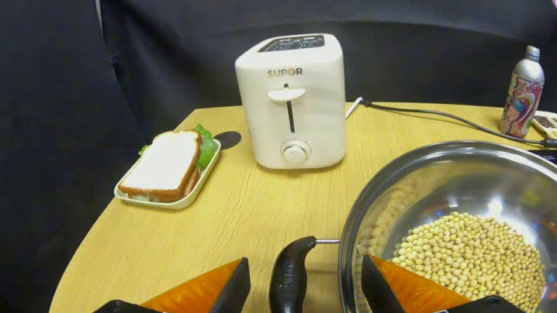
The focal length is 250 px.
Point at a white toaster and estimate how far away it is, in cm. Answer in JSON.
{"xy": [288, 70], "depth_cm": 21.9}
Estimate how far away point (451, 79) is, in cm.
51.6
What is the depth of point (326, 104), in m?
0.245
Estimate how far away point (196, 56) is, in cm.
47.6
